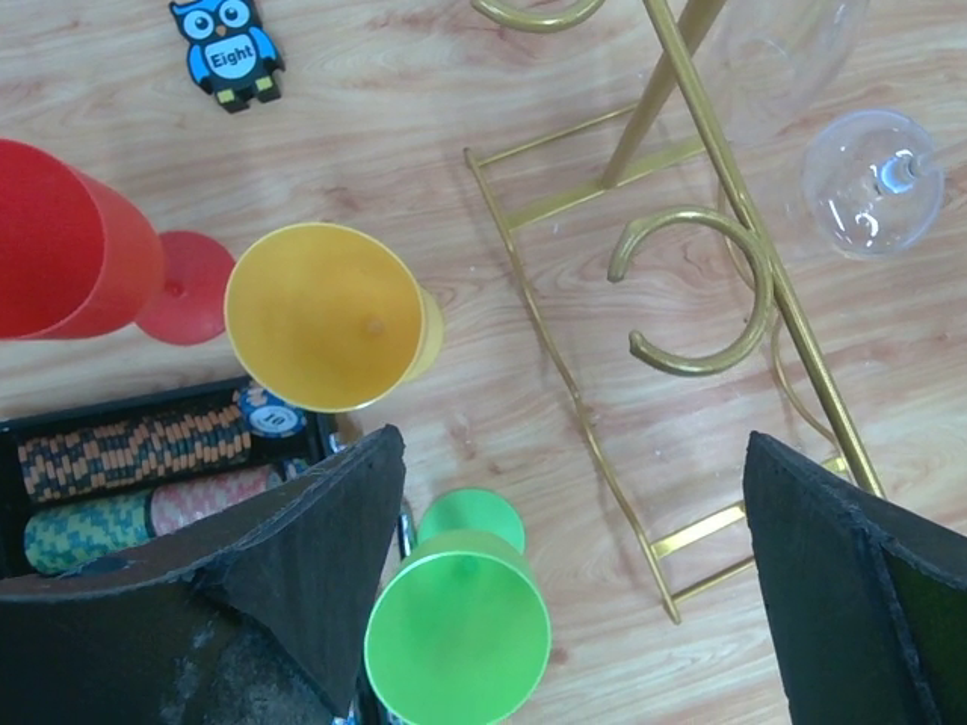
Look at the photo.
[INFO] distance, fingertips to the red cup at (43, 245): 32 centimeters
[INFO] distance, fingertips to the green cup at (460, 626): 25 centimeters
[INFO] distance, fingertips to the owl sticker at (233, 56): 40 centimeters
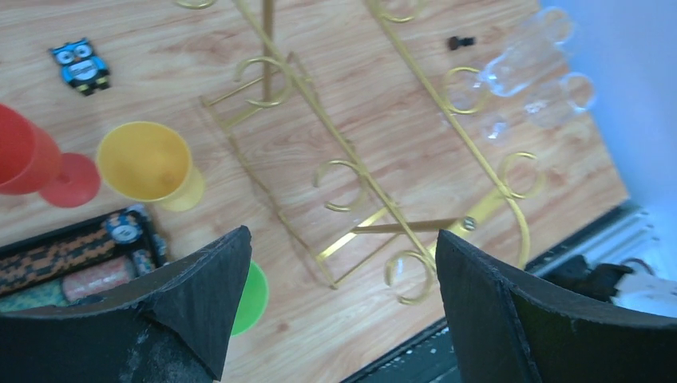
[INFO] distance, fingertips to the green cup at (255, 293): 25 centimeters
